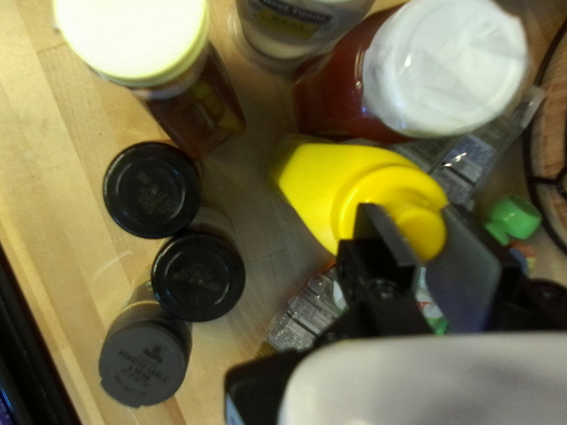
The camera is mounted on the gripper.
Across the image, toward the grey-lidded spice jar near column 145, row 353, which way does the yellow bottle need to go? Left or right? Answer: left
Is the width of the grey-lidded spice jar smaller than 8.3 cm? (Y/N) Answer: Y
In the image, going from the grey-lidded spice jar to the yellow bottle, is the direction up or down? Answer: up
